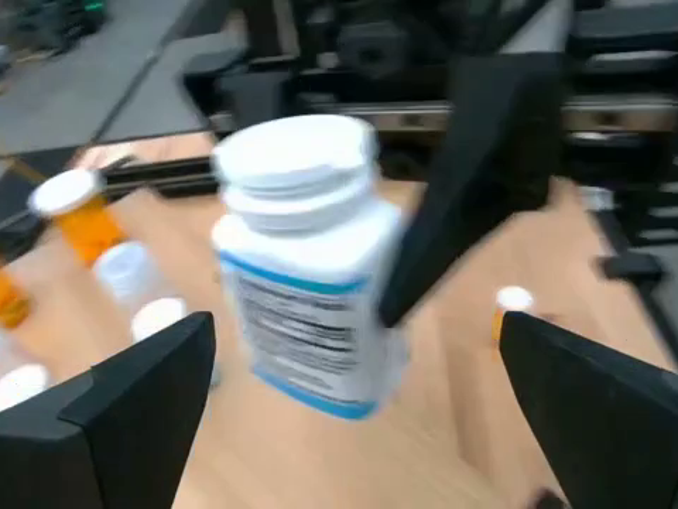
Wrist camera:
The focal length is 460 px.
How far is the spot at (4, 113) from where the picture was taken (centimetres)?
Approx. 321 cm
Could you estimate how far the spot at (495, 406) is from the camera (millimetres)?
Approx. 389 mm
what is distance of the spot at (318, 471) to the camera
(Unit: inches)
Approx. 9 in
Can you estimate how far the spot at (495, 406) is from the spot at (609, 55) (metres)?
Approx. 0.32 m
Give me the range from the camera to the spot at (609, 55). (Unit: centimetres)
Approx. 13 cm
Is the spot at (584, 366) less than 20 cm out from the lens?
Yes
